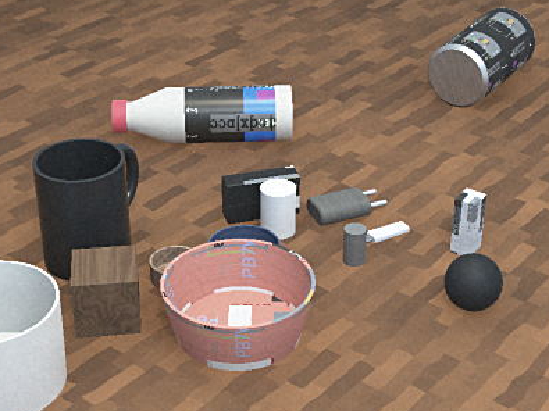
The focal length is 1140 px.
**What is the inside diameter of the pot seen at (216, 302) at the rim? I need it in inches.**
4.0

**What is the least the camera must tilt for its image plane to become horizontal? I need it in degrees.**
59

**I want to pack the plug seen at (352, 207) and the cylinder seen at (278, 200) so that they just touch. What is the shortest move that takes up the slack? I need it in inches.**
0.8

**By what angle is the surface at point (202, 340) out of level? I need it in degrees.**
78

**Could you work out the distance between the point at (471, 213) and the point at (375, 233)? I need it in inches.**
3.3

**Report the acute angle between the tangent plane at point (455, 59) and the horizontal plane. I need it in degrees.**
90

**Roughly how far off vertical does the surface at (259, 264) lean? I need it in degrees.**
12

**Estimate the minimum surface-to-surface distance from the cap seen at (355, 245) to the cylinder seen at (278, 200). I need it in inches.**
2.0

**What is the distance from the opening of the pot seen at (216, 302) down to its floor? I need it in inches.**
1.5

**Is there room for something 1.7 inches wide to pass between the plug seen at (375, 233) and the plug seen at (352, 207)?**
no

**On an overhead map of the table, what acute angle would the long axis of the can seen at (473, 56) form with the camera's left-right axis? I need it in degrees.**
56

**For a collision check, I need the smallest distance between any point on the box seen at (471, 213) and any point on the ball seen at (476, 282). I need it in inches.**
1.6

